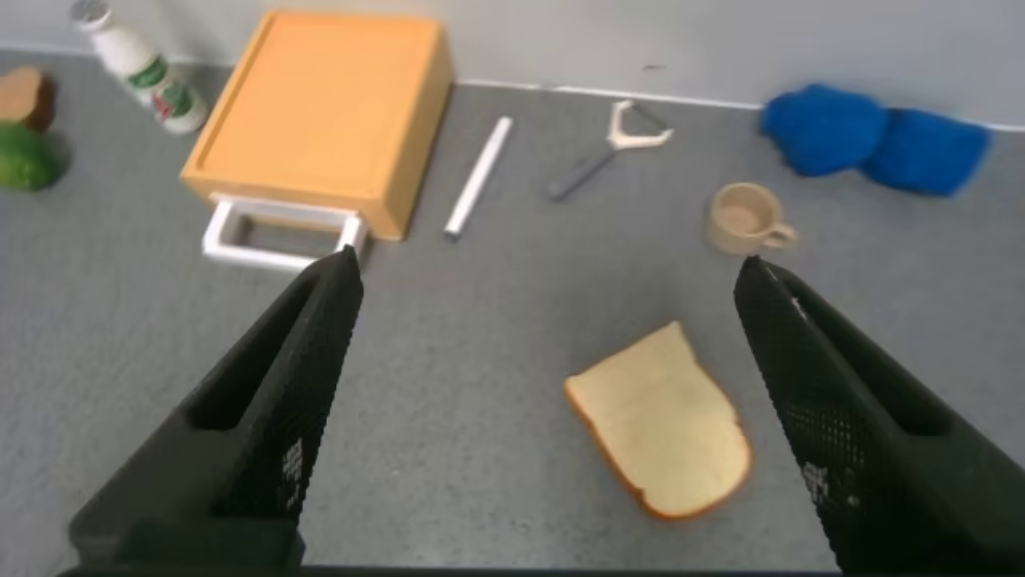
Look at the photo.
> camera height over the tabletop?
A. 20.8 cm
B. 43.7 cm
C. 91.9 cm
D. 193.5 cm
B
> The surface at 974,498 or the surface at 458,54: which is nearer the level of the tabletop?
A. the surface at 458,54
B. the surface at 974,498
A
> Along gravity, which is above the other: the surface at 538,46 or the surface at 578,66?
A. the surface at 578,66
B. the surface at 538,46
B
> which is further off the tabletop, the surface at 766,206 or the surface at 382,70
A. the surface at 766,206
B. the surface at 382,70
B
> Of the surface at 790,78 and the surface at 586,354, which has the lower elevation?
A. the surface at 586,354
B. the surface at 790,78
A
